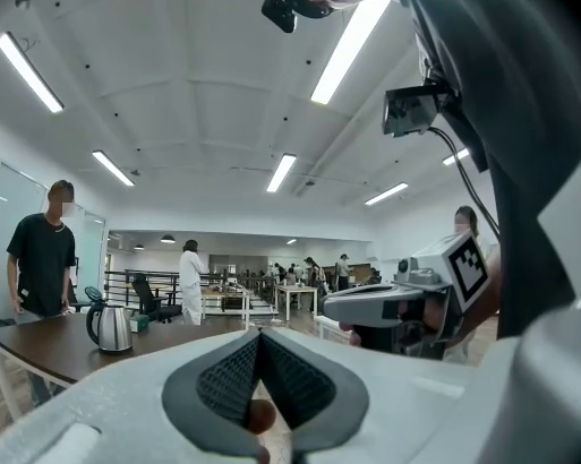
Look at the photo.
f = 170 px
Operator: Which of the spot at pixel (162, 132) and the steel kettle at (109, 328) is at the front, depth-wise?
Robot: the steel kettle at (109, 328)
